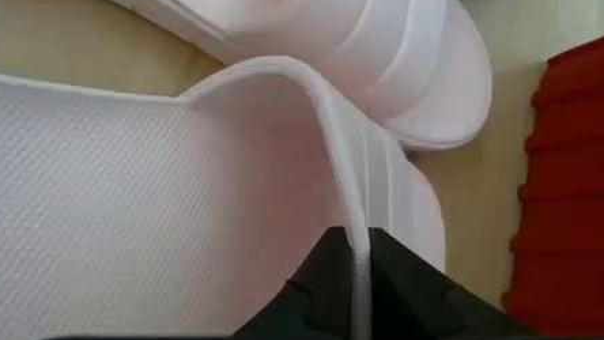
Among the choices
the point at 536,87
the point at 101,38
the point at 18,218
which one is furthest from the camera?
the point at 536,87

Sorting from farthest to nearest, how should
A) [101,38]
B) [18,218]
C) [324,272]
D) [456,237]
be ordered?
[456,237], [101,38], [18,218], [324,272]

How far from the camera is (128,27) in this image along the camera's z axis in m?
0.168

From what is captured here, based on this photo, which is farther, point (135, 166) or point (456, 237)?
point (456, 237)

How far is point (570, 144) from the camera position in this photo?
0.802 ft

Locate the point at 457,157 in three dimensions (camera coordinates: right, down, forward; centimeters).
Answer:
(8.6, -0.7, 24.3)

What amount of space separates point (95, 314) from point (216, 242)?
1.69 inches

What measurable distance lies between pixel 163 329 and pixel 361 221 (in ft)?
0.282

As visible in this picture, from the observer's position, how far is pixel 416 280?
2.93 inches

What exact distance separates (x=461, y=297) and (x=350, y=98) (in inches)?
4.76

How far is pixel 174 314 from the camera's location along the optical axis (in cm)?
14.5

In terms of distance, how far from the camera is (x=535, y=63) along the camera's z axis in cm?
28.7

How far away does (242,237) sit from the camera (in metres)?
0.152

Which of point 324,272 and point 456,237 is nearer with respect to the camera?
point 324,272

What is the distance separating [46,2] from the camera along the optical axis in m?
0.156

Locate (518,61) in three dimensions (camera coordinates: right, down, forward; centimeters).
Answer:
(13.9, -6.9, 27.9)

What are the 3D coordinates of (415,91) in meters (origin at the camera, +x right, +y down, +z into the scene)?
(0.048, -0.033, 0.184)

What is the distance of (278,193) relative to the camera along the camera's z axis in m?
0.148

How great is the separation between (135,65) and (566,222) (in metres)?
0.223

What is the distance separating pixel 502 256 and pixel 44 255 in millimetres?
226

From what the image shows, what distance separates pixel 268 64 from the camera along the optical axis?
124 mm

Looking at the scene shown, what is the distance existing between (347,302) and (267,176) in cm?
8.6

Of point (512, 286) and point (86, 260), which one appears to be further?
point (512, 286)
